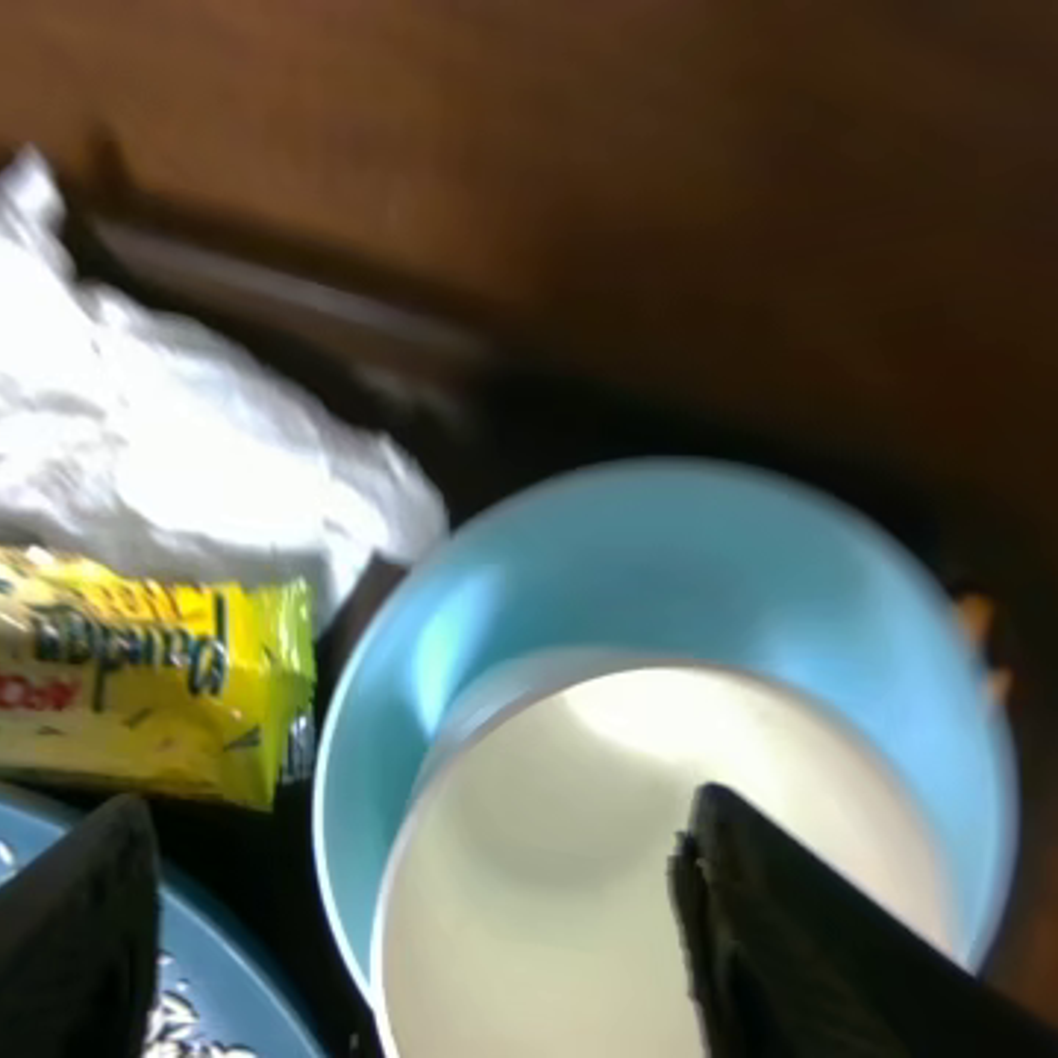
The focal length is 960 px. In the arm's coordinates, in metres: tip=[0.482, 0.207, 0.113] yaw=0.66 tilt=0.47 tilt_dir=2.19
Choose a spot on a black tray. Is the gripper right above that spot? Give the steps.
Black tray: pixel (501, 421)
Where the gripper would land: (397, 803)
Offset right in the picture ≈ 0.023 m
Offset up in the picture ≈ 0.063 m
Picture right, in the arm's axes = (cos(yaw), sin(yaw)) = (cos(0.66), sin(0.66)) = (0.790, 0.613)
Picture up, in the arm's axes = (-sin(yaw), cos(yaw)) = (-0.613, 0.790)
Move = offset right × picture right + offset up × picture up = 0.023 × (0.790, 0.613) + 0.063 × (-0.613, 0.790) = (-0.020, 0.064) m
Target = tip + move = (0.482, 0.207) + (-0.020, 0.064) = (0.462, 0.271) m
Length of the move = √((-0.020)² + 0.064²) = 0.067 m
Lined up (within 0.02 m)? 0.067 ≥ 0.02, so no
